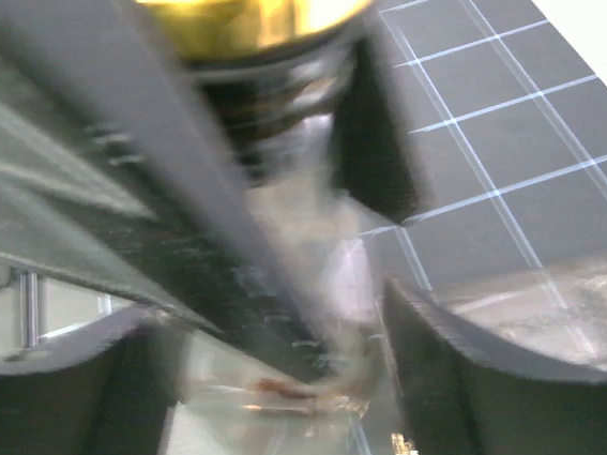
The spot at pixel column 132, row 364 has a depth from the camera of 3 in.
The spot at pixel column 440, row 152 has a depth from the camera of 19 in.
The spot at pixel column 384, row 249 has a depth from the camera of 17 in.
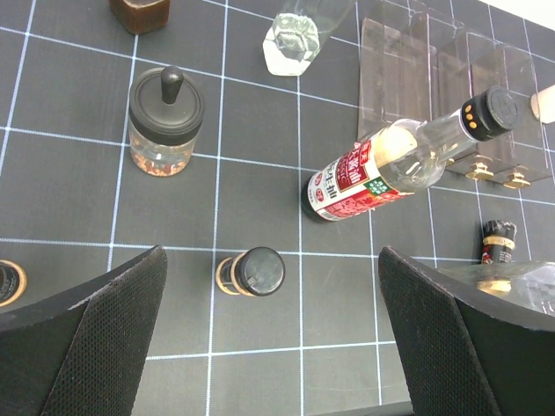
The spot at pixel column 275, row 70 has a depth from the camera of 18 in.
The spot at pixel column 226, row 286 has a depth from the camera of 14 in.
The spot at pixel column 413, row 386 has a depth from the camera of 4 in.
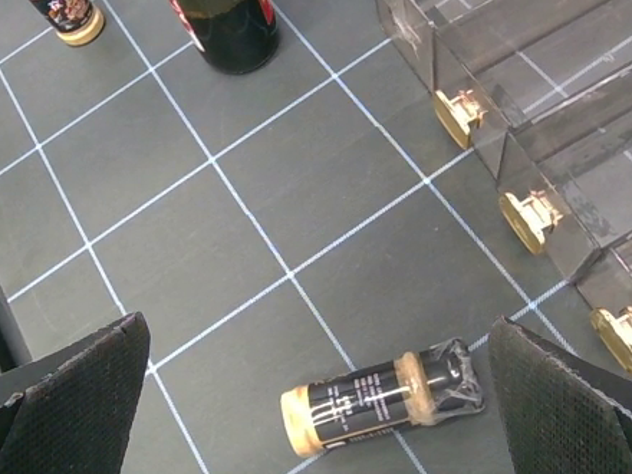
The spot at pixel column 216, row 85 has a depth from the camera of 17 in.
The spot at pixel column 420, row 125 has a depth from the camera of 15 in.
The spot at pixel column 79, row 155 has a depth from the camera of 17 in.
